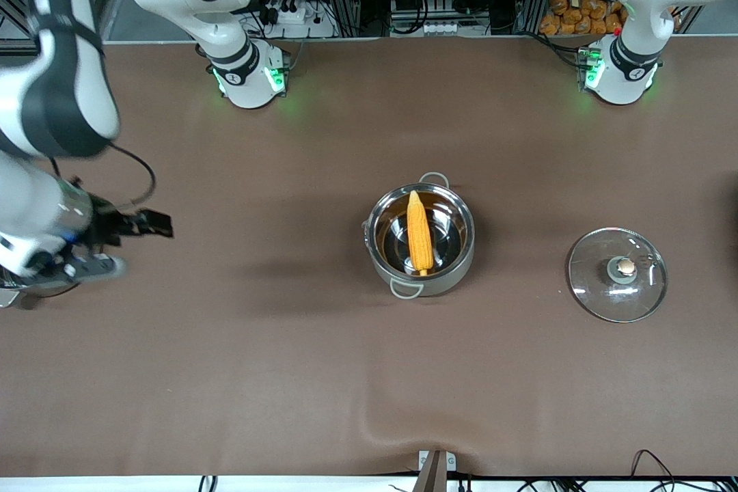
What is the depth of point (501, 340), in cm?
104.1
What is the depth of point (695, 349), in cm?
102.5
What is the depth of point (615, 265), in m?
1.046
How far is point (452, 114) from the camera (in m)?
1.244
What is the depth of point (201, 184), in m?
1.204
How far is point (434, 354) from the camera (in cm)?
103.5
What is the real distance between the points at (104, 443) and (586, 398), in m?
1.060
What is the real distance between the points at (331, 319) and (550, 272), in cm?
53.8
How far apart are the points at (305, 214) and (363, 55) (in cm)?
52.3
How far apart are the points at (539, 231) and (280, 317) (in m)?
0.667
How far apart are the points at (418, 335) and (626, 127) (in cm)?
79.7
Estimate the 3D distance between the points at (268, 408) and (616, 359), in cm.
79.0
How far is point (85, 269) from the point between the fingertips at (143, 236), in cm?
18.7
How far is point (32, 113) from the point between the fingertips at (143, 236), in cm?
34.0
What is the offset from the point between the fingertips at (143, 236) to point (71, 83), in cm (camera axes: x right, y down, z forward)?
11.1, -15.5, -29.2
